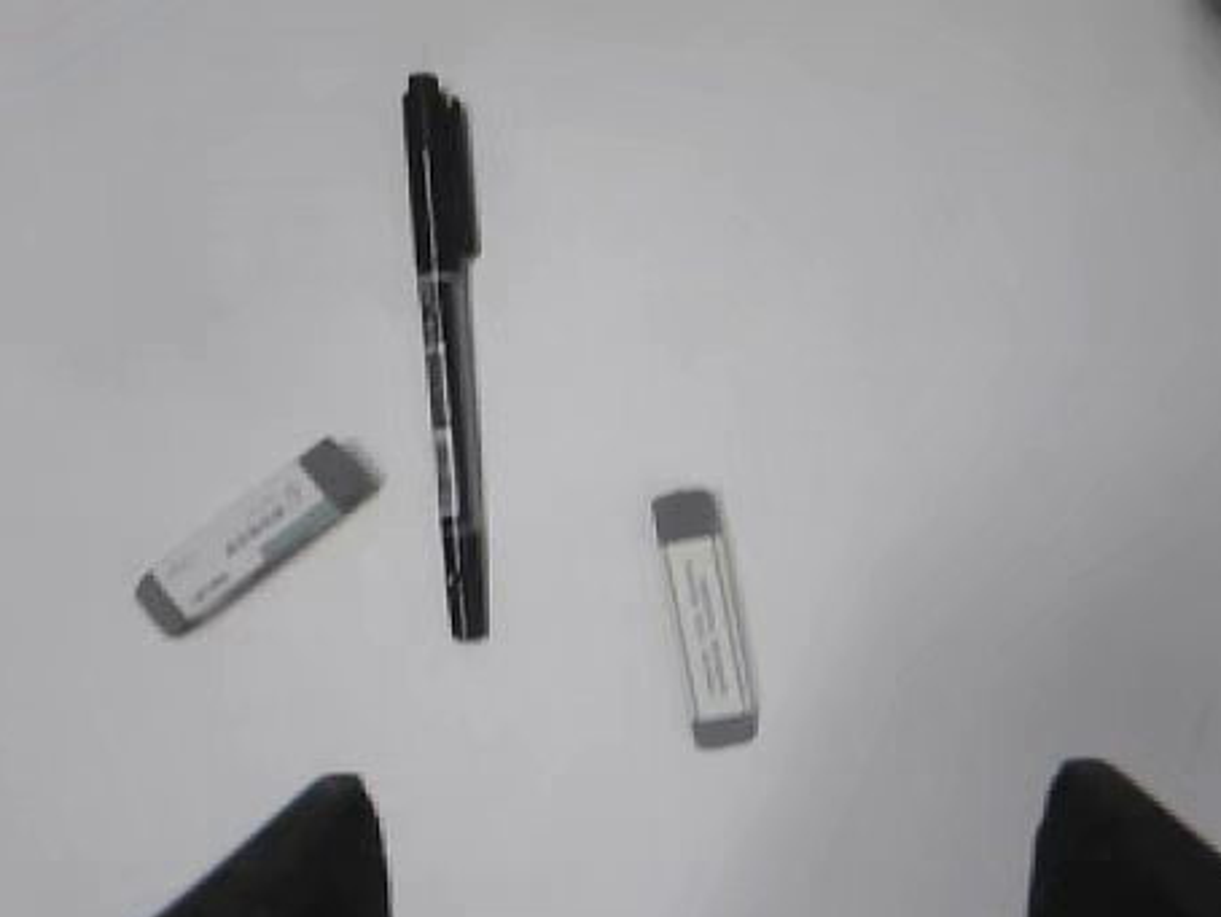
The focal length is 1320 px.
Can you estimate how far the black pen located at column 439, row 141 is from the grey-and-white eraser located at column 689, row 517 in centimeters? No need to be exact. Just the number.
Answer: 11
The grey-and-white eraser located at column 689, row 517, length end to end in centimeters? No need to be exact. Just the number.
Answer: 6
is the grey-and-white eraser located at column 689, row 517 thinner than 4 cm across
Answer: Yes.
